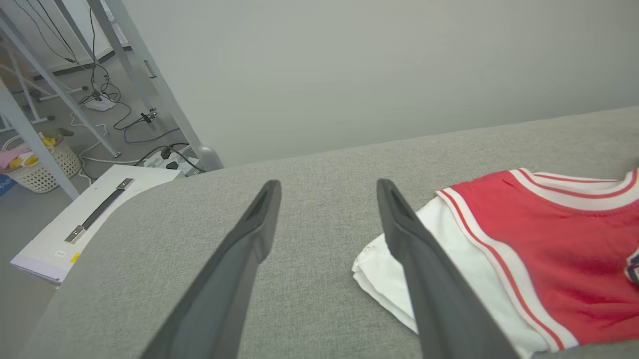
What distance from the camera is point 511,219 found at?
0.693 ft

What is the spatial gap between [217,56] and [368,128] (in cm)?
33.6

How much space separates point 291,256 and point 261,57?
368 mm

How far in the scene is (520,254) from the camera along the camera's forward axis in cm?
16.9

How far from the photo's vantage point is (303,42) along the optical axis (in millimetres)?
422

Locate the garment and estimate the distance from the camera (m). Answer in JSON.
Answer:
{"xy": [548, 249], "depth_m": 0.165}

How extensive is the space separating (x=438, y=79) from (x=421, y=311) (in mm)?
512

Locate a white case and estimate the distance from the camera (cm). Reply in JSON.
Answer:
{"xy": [90, 215], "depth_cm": 56.3}

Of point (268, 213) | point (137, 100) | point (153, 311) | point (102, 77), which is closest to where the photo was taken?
point (268, 213)

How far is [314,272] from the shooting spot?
0.679ft

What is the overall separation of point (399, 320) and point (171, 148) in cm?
98.8

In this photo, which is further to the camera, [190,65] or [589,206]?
[190,65]

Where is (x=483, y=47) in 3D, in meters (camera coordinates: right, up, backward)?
(0.299, 0.227, -0.434)

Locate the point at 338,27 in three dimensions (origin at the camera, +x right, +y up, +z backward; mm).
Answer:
(32, 244, -406)

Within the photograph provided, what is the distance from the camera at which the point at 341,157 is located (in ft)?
1.078

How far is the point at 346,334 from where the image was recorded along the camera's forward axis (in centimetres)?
17.1

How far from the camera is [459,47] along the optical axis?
1.420ft

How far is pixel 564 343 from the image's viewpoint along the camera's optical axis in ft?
0.477

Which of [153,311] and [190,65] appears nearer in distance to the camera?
[153,311]
